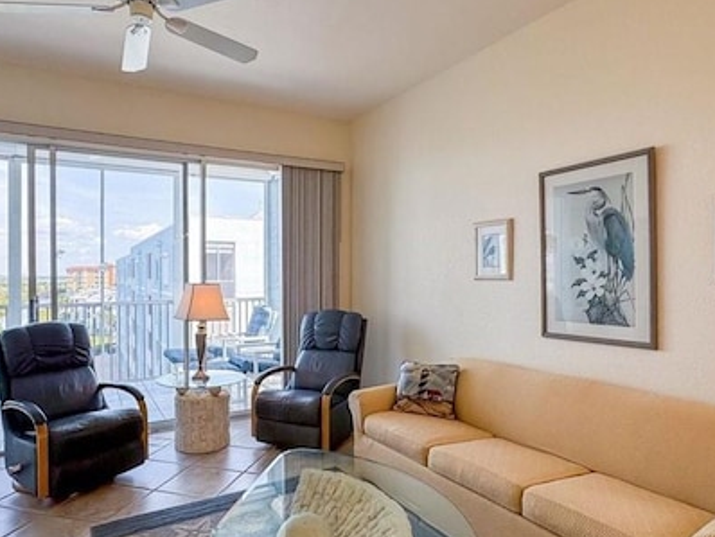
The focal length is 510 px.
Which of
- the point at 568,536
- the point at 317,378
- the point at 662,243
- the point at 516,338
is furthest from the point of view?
the point at 317,378

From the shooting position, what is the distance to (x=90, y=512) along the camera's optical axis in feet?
9.46

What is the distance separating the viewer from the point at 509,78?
341 cm

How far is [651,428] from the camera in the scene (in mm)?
2308

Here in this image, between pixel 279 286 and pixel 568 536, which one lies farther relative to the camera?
pixel 279 286

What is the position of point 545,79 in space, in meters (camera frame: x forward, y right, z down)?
(3.15, 1.14, -1.15)

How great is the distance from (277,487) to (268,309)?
10.1 feet

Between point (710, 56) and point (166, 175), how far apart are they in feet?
13.4

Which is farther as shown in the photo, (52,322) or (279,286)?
(279,286)

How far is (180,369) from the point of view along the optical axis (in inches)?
187

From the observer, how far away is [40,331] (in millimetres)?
3476

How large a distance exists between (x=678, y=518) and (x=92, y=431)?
3.06m

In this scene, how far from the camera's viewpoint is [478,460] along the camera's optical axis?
2.55 meters

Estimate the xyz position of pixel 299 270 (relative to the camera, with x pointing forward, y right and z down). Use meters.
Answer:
(4.92, -0.57, 0.02)

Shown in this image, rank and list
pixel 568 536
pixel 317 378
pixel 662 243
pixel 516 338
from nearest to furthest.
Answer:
pixel 568 536 → pixel 662 243 → pixel 516 338 → pixel 317 378

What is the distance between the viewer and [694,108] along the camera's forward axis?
2.42 metres

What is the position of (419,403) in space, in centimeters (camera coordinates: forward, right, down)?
(337, 40, 89)

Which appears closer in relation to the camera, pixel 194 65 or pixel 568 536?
pixel 568 536

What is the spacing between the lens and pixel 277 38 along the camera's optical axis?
337 centimetres

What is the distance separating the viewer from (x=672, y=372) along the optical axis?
8.19ft

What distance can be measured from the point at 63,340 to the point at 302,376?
1.82 m

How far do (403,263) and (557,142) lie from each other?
178 cm

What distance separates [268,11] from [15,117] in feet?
7.25
